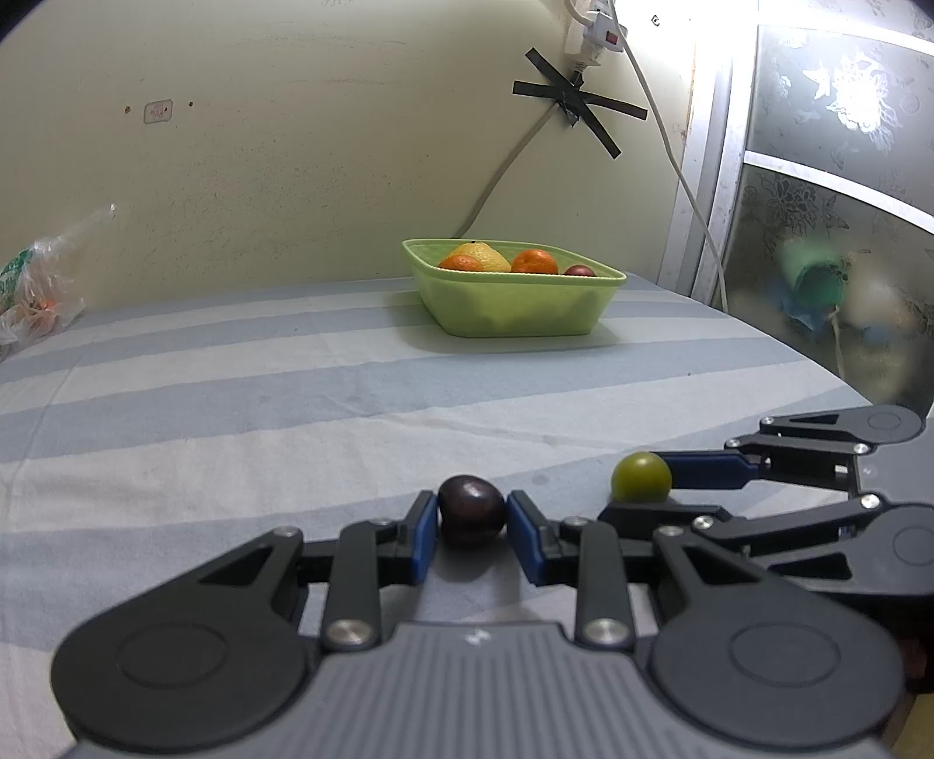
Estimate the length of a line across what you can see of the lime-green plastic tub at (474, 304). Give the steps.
Actual size ≈ 15.6 cm
Edge pixels: (417, 286), (613, 293)
Size in the image = √((613 - 417)² + (293 - 286)²) = 196 px
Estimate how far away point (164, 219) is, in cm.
34.5
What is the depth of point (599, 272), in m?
0.376
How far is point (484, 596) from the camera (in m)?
0.140
